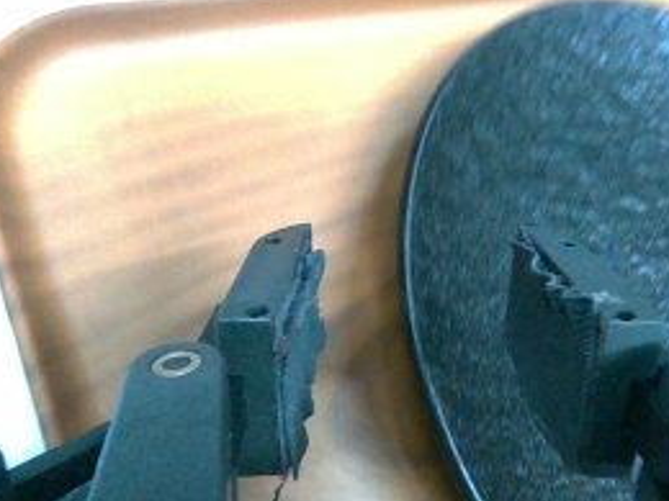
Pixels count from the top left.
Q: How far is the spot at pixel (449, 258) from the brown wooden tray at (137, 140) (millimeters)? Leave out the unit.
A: 85
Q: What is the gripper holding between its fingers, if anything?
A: Nothing
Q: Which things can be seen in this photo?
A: A dark round plate or pan, a light brown tray with a rounded corner, and the two dark fingers of a gripper.
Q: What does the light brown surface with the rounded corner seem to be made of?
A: Wood or wood-look plastic
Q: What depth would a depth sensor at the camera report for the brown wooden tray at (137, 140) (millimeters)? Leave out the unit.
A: 143
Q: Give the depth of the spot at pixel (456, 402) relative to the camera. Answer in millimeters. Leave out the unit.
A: 126
